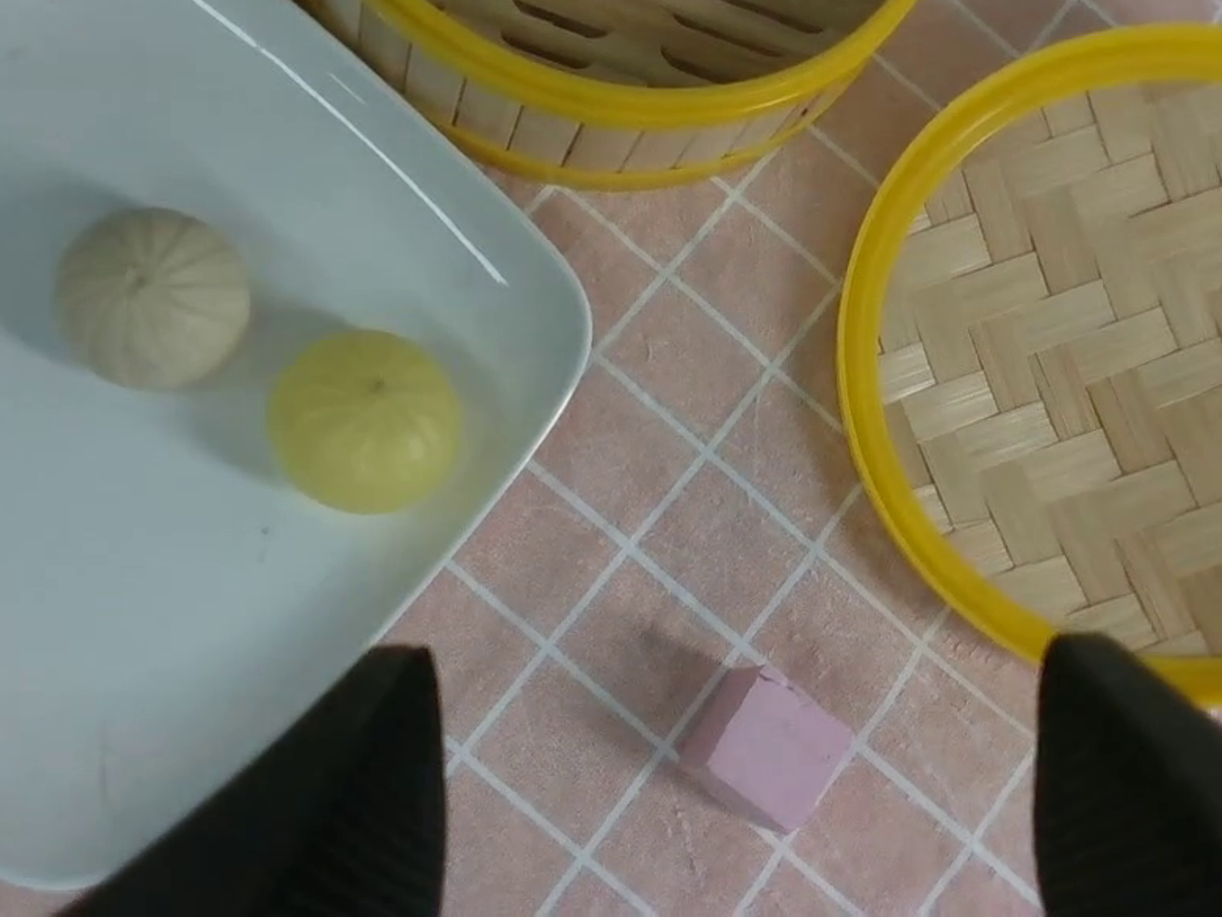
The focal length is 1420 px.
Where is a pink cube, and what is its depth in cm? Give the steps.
Location: (768, 742)
Edges: (706, 709), (827, 786)
Apparent size = √((827 - 706)² + (786 - 709)²) = 143 px
Actual size ≈ 4.3 cm
Depth = focal length × actual size / apparent size = 1420 × 4.3 / 143 = 42.7 cm
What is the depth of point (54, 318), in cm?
42.4
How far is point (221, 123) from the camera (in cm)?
44.8
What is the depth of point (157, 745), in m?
0.402
